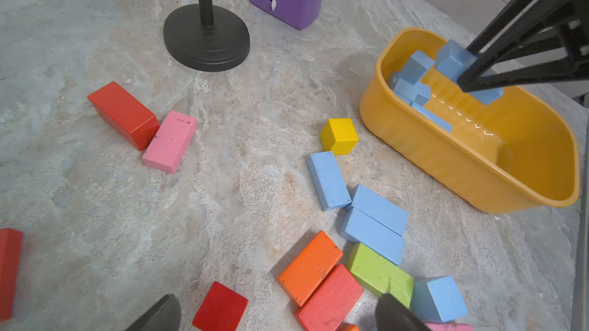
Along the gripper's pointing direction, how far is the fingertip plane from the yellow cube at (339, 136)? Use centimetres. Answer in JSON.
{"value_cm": 17.0}

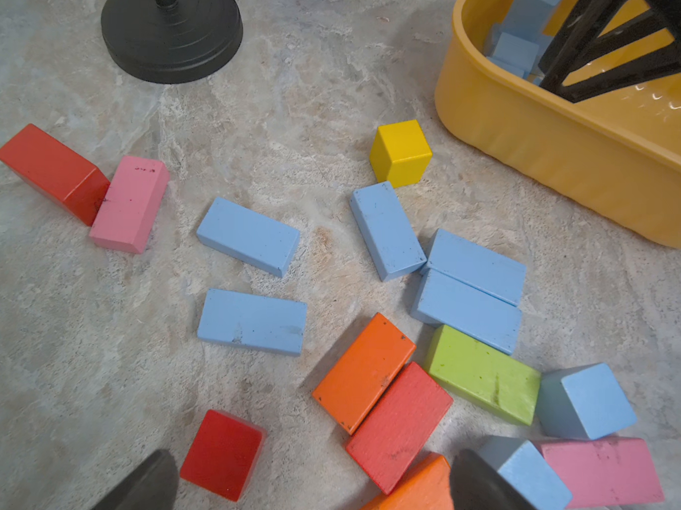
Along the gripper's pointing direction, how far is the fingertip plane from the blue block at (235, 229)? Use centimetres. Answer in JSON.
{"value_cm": 12.9}

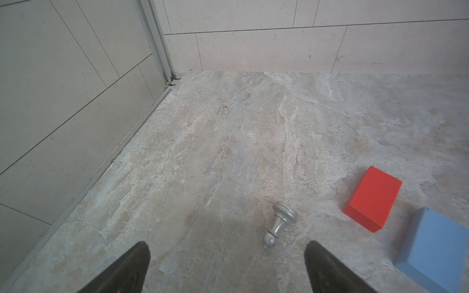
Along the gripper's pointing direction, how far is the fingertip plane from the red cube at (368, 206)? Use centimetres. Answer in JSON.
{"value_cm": 5.1}

